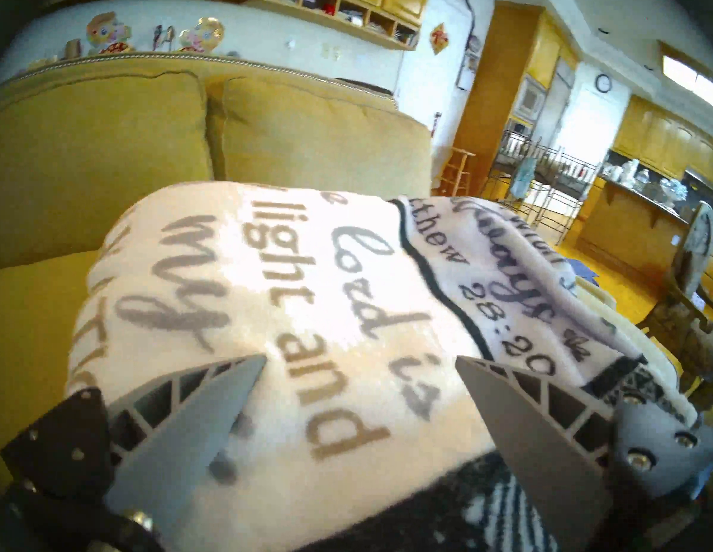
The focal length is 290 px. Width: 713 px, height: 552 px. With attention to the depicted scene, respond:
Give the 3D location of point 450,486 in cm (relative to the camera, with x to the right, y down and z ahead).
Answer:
(3.6, 8.1, 10.0)

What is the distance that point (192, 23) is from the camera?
143.0 centimetres

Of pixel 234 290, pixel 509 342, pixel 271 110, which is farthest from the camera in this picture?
pixel 271 110

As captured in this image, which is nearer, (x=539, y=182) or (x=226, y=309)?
(x=226, y=309)

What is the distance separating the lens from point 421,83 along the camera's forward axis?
274.2 cm

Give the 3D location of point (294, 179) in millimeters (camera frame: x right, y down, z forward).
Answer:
(-125, -196, 577)

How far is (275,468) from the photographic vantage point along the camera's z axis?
0.09m

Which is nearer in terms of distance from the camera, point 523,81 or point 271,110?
point 271,110

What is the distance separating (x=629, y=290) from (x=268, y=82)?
3.59 metres

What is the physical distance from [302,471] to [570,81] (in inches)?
205.61

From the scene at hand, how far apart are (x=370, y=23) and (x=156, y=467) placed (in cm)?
261.2

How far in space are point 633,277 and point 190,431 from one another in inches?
170.62

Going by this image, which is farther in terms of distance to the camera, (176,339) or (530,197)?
(530,197)

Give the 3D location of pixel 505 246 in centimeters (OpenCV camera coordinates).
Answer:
(12.4, -2.5, 23.2)

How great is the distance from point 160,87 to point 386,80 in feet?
8.63

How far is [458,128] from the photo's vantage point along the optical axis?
342.7cm

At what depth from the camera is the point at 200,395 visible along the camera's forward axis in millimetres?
76

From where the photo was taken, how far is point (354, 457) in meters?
0.10

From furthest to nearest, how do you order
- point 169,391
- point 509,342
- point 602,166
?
1. point 602,166
2. point 509,342
3. point 169,391

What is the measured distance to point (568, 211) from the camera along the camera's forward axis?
3.50m

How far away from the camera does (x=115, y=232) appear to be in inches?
6.14

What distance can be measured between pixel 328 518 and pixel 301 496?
0.01 meters

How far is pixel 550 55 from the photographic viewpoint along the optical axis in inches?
109.27
